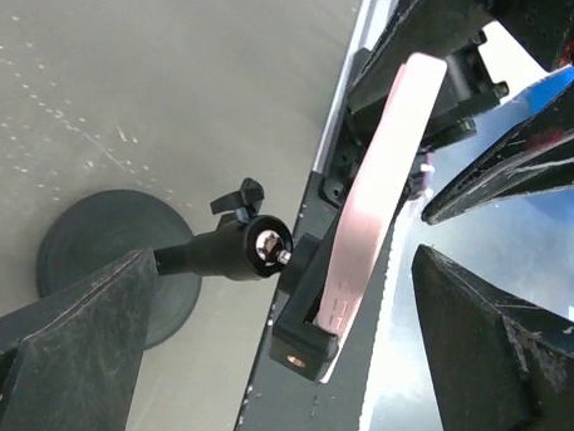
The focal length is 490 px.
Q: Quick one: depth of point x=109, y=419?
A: approximately 11.3 centimetres
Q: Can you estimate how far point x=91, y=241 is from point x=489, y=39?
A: approximately 33.9 centimetres
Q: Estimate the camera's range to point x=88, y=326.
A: approximately 10.0 centimetres
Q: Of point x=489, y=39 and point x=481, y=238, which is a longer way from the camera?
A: point x=481, y=238
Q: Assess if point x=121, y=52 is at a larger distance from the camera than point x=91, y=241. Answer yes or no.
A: yes
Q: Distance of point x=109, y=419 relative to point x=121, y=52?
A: approximately 33.0 centimetres
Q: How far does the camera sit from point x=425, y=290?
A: approximately 13.6 centimetres
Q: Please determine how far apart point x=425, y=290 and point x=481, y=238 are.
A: approximately 51.3 centimetres
